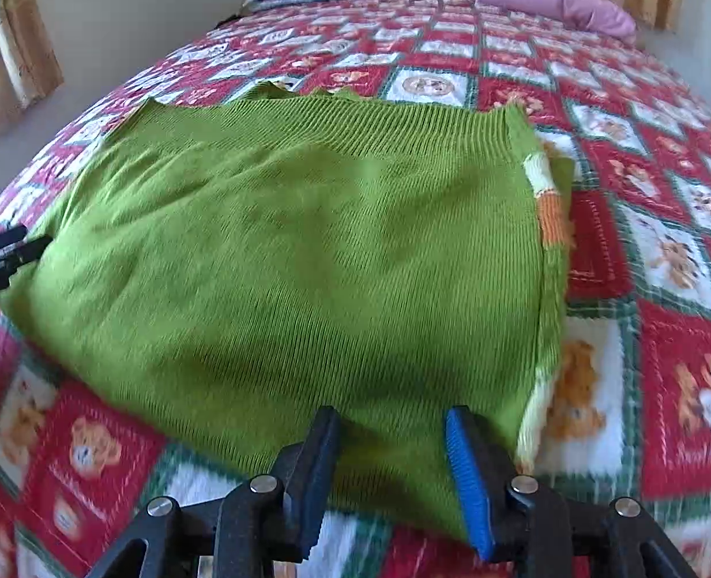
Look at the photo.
lens-to-point at <517, 521> distance: 5.8 cm
camera depth of the point at <225, 256>: 15.0 cm
the point at <471, 26> depth value: 54.2 cm
the point at <106, 186> range from camera: 24.3 cm
more distant: the point at <493, 86> or the point at <170, 472>: the point at <493, 86>
